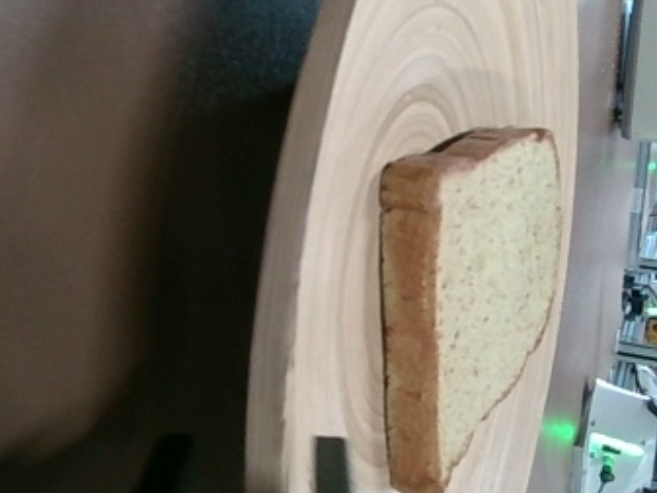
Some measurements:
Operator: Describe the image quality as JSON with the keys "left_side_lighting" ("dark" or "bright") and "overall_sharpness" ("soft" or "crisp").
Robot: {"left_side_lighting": "dark", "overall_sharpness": "soft"}
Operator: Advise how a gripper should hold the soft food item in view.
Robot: Gently, with a light grip
Operator: Does the surface at [8, 277] appear closer to the camera than the toast at [468, 297] in this picture? Answer in JSON.
Robot: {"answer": true}
Operator: depth from camera for the surface at [412, 188]
Answer in centimetres. Answer in JSON.
Robot: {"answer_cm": 23.6}
Operator: Say whether the surface at [519, 416] is located less than 16 cm from the camera that shot this. Answer in JSON.
Robot: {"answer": false}
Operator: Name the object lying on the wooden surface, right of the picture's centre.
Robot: A slice of bread
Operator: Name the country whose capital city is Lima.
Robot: Peru
